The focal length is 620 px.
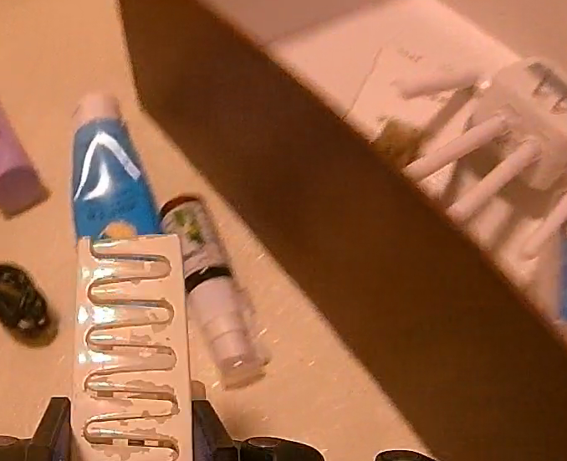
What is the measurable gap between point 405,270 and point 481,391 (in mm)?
46

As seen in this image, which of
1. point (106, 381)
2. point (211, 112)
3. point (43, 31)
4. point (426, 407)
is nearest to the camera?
point (106, 381)

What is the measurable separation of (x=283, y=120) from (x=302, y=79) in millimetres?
27

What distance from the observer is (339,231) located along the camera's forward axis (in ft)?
0.752

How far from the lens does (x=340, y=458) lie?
0.802 ft

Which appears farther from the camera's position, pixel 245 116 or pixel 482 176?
pixel 482 176

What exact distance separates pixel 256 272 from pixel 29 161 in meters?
0.130

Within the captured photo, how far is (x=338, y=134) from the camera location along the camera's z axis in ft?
0.643

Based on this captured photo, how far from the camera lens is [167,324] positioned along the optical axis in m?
0.132

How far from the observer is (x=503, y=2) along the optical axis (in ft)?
1.279

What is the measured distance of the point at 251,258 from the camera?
30.0cm

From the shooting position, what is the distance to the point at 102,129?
313 millimetres

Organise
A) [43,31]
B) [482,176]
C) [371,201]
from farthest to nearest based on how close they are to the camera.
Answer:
[43,31] → [482,176] → [371,201]

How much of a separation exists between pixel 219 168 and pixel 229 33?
0.090 m

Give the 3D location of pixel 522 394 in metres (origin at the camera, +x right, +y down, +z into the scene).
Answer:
(0.073, 0.046, 0.173)

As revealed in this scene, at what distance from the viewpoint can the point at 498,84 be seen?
30.3 centimetres

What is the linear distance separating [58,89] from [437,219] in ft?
0.929

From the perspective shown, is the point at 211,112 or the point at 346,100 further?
the point at 346,100

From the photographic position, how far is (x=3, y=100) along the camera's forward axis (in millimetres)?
366

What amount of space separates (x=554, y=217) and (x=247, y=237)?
5.84 inches

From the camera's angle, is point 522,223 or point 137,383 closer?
point 137,383

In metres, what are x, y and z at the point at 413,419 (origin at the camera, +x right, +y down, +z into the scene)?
(0.056, 0.075, 0.247)

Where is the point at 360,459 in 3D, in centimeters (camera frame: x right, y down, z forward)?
(3.5, 9.2, 24.5)
